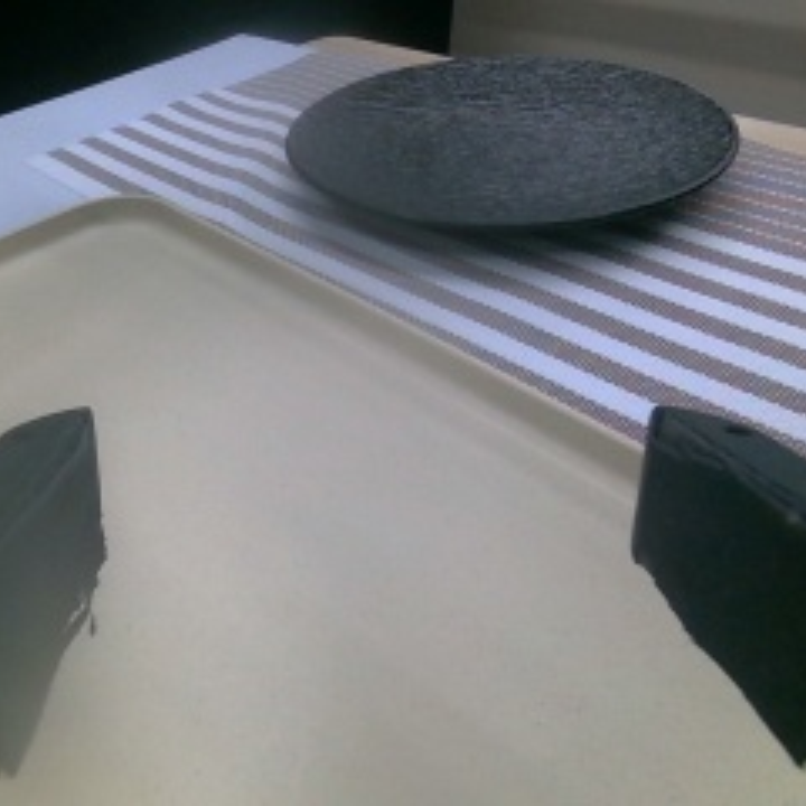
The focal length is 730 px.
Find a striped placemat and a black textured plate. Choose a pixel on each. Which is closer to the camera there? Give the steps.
Striped placemat: at (794, 307), depth ≈ 26.0 cm
Black textured plate: at (512, 142), depth ≈ 36.7 cm
Depths: 26.0 < 36.7
Closer: striped placemat
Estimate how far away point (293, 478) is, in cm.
21.5
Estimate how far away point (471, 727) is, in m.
0.155
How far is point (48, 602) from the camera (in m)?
0.076
